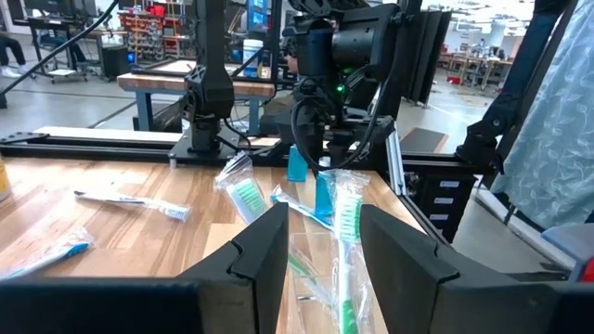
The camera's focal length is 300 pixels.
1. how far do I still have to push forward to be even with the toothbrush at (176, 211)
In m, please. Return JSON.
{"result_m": 0.277}
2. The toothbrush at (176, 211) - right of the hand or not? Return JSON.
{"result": false}
